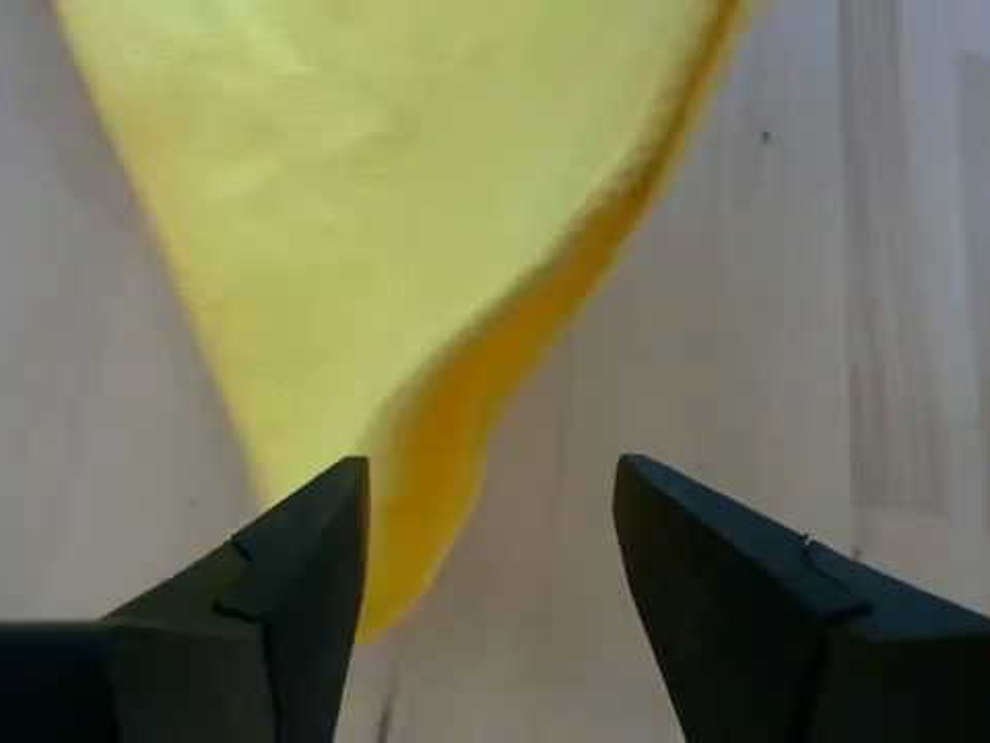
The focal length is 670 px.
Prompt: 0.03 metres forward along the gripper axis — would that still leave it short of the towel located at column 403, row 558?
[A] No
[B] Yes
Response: [B] Yes

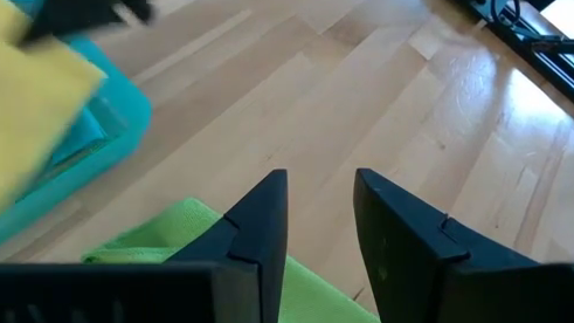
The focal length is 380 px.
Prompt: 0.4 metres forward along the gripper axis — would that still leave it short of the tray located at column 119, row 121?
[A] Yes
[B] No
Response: [B] No

